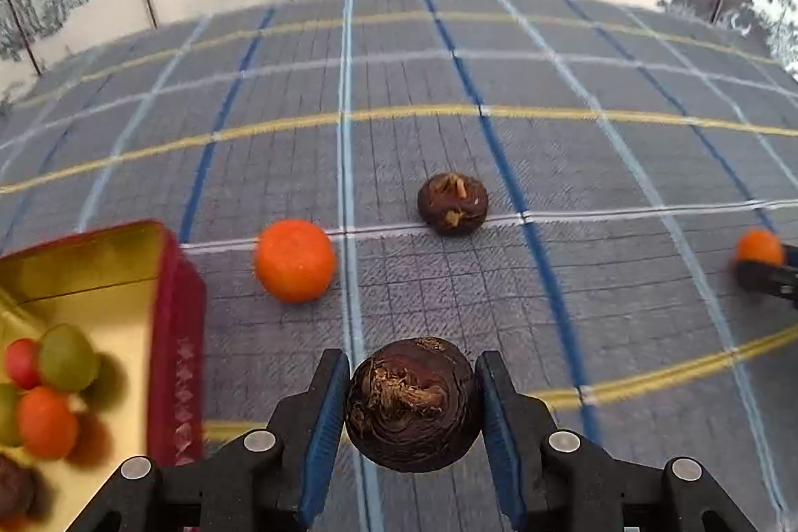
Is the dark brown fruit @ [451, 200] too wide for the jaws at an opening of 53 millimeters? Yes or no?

no

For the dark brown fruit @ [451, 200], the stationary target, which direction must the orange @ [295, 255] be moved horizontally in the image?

right

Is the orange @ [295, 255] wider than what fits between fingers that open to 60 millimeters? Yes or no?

no

